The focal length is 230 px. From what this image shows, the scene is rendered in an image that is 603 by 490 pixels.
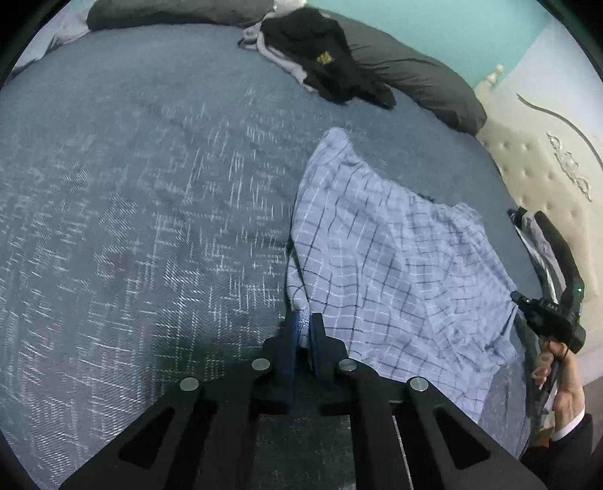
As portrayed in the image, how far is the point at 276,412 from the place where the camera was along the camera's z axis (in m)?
0.064

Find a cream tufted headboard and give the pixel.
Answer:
(534, 181)

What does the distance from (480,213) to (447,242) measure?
29.3cm

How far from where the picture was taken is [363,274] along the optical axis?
0.172m

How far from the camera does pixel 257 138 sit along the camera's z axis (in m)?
0.190

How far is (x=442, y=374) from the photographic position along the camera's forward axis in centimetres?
15.6

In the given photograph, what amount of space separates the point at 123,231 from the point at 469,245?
0.363 meters

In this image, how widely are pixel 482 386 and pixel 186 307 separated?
290 millimetres

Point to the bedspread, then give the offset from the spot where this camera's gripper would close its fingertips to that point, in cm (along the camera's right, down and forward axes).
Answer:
(150, 210), offset (-9.5, -6.3, -1.1)

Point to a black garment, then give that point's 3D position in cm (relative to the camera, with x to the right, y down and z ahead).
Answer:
(332, 60), at (5.5, -37.2, 32.2)

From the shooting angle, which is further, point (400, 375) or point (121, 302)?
point (400, 375)

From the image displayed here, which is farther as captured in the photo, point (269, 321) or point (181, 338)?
point (269, 321)

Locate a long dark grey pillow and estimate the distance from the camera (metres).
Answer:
(414,75), 0.624 metres

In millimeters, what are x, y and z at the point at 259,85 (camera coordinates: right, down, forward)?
(-60, -238, 255)

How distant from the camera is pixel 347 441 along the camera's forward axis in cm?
10.4

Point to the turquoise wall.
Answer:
(452, 29)

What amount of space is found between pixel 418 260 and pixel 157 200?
0.730 ft

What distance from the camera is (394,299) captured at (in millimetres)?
173

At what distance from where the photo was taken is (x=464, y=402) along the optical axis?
14.9 centimetres

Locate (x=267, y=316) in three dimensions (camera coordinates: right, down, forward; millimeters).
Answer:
(-21, 34, 130)

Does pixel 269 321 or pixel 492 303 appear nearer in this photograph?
pixel 269 321

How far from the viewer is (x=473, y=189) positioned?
1.531 ft
